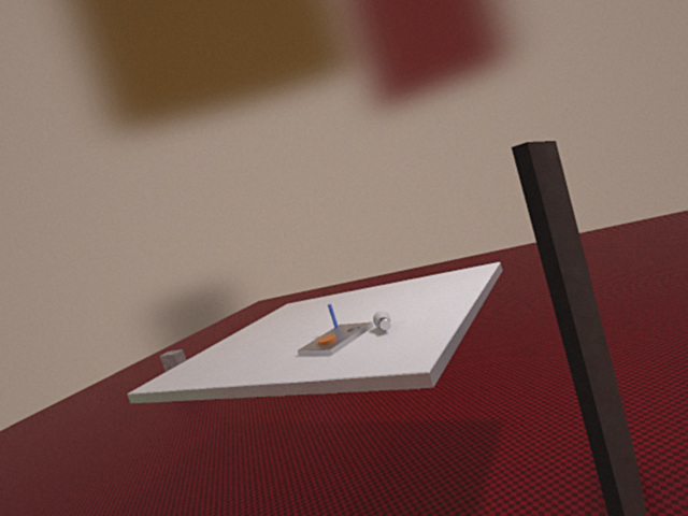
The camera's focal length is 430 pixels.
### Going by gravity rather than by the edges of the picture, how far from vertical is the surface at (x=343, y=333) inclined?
88°

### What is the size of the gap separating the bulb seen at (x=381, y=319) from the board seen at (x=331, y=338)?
21 millimetres

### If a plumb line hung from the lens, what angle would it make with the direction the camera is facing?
84°

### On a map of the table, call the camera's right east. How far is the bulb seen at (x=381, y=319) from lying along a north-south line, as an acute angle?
3°

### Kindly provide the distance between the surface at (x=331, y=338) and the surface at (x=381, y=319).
122 millimetres

